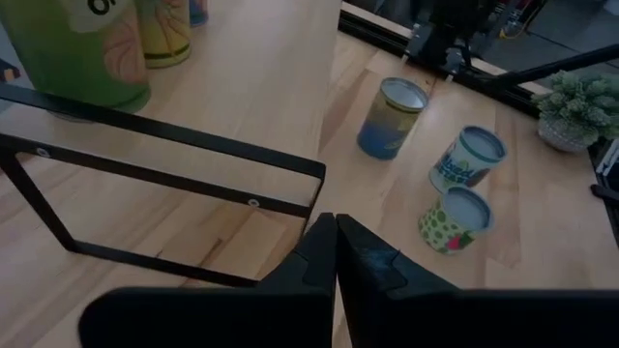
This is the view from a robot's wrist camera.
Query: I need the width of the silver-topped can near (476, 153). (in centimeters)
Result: ~5.9 cm.
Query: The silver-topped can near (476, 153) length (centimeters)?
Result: ~10.5 cm.
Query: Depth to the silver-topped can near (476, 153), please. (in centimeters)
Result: ~39.2 cm.
